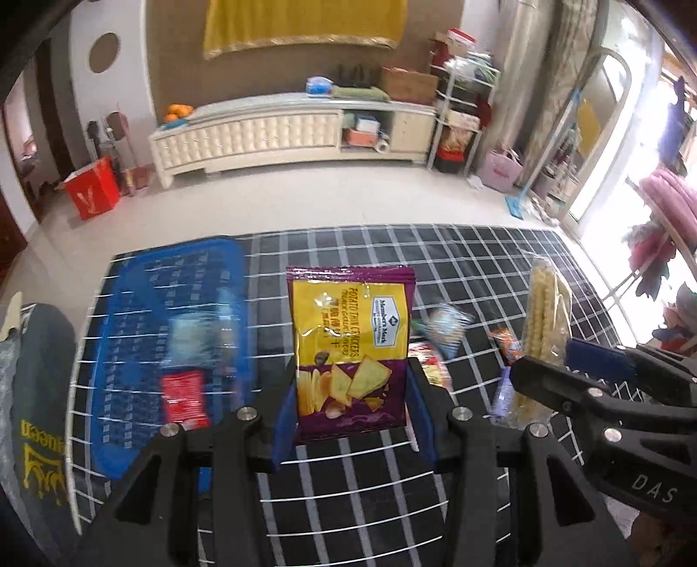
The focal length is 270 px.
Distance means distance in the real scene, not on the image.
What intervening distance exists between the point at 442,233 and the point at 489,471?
1.627 ft

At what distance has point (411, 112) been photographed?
1244 mm

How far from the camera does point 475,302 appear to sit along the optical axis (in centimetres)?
40.2

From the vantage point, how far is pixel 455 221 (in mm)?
1235

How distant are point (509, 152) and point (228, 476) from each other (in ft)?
6.349

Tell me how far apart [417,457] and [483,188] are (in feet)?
5.608

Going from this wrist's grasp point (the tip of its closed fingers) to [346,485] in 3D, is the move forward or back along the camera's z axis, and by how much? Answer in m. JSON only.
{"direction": "forward", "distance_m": 0.104}

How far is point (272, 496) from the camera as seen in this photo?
0.217 metres

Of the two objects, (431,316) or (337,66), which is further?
(337,66)

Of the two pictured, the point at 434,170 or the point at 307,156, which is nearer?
the point at 307,156

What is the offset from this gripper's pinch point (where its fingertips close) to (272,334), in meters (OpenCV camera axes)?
(-0.104, 0.020, 0.207)

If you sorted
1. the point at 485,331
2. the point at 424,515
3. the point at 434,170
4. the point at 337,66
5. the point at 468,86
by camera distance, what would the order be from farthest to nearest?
the point at 434,170 > the point at 337,66 > the point at 468,86 > the point at 485,331 > the point at 424,515

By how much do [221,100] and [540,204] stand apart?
2.228 meters

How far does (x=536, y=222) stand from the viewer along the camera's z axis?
1348 mm

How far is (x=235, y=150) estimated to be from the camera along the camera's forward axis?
1.219 metres

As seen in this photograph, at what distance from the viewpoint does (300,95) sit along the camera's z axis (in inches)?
47.01

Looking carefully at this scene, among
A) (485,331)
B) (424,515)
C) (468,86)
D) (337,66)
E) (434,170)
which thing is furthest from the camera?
(434,170)

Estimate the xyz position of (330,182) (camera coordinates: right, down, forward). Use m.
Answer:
(-0.116, -0.577, 1.319)

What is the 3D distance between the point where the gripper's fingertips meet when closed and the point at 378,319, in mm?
48

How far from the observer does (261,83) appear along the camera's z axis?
1.178 metres

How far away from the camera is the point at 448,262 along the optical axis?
44.8 cm

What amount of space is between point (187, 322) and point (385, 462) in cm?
29.2

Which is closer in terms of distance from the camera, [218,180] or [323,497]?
[323,497]

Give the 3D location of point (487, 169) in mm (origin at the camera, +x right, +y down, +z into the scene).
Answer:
(878, -801, 1449)

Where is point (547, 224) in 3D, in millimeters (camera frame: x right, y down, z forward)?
(1267, -443, 1357)

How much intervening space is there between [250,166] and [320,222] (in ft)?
2.082

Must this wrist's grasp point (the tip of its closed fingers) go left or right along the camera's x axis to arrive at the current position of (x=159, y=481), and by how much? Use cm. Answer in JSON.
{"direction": "left", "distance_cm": 4.6}
